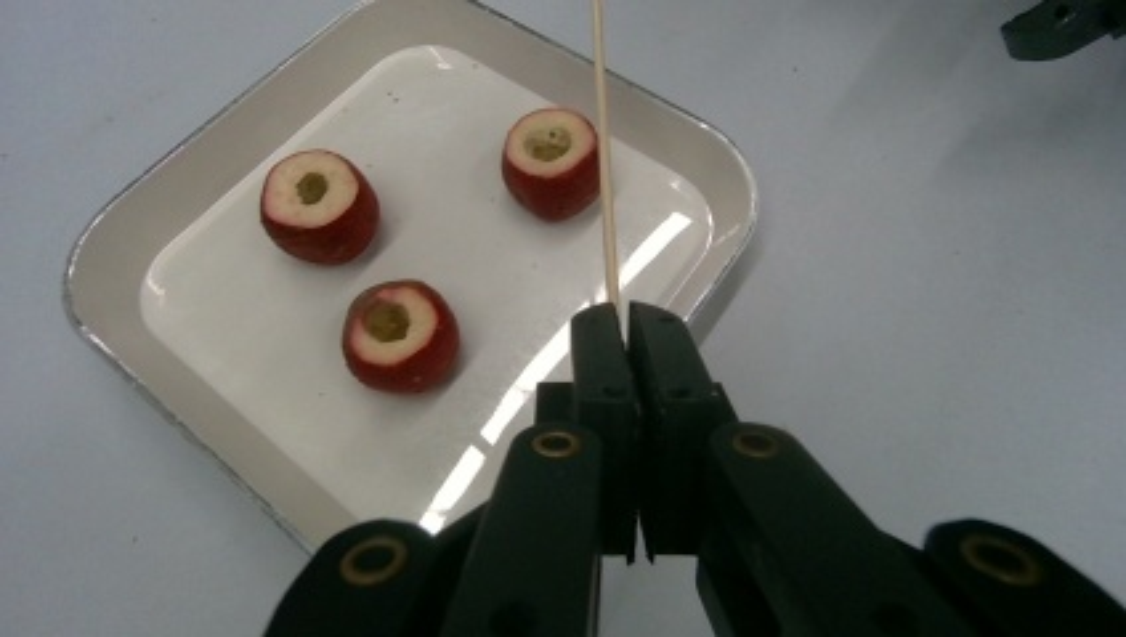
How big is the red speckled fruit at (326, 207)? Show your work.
Physical size ≈ 3.0 cm
Edges: (261, 207), (378, 207)
Size in pixels = 378 − 261 = 117 px
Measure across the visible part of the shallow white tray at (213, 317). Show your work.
Physical size ≈ 15.0 cm
Edges: (207, 445), (575, 54)
Size in pixels = √((575 − 207)² + (445 − 54)²) = 537 px
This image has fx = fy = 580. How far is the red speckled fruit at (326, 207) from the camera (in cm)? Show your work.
Depth = focal length × physical size / size in pixels = 580 × 3.0 / 117 = 14.9 cm
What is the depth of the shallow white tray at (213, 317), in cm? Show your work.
Depth = focal length × physical size / size in pixels = 580 × 15.0 / 537 = 16.2 cm
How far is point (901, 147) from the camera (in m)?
0.186
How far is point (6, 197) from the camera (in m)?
0.186
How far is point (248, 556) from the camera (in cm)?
14.1
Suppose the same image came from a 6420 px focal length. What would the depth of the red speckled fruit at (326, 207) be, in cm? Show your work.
Depth = focal length × physical size / size in pixels = 6420 × 3.0 / 117 = 164.6 cm
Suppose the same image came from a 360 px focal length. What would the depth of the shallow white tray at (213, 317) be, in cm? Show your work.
Depth = focal length × physical size / size in pixels = 360 × 15.0 / 537 = 10.1 cm
